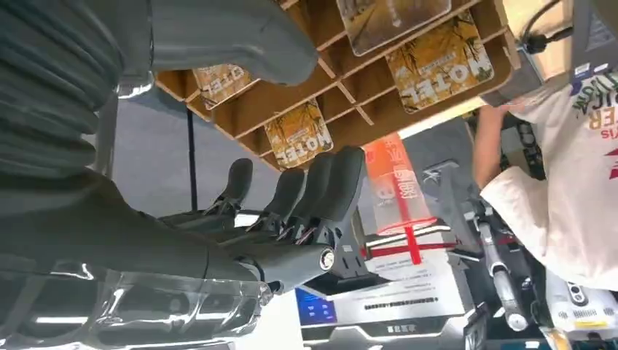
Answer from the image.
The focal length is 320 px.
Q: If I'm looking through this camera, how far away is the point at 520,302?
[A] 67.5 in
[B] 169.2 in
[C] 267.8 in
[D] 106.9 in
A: A
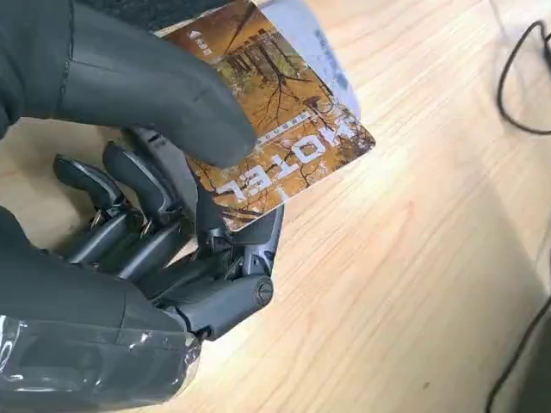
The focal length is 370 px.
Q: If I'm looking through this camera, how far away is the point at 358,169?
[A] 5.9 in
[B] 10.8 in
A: B
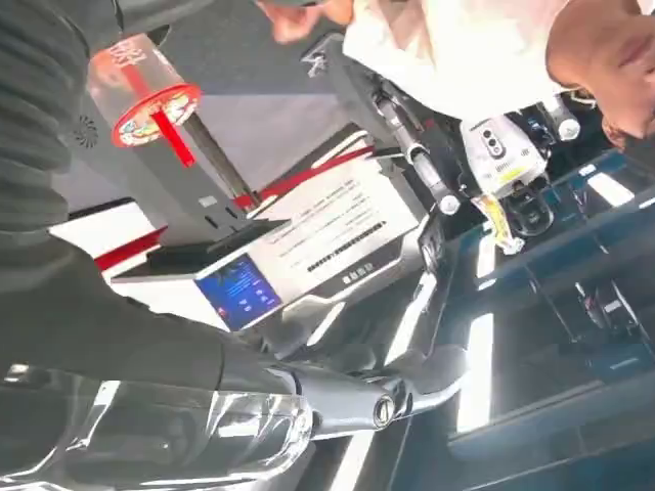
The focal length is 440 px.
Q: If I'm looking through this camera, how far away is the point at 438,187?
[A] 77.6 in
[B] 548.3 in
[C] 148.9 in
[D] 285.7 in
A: A
